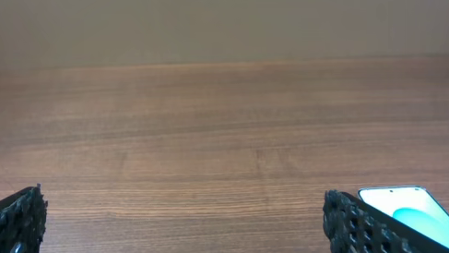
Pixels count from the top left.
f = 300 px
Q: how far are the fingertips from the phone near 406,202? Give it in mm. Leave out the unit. 295
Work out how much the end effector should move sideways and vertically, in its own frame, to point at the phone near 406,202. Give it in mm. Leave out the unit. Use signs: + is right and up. 211, -146
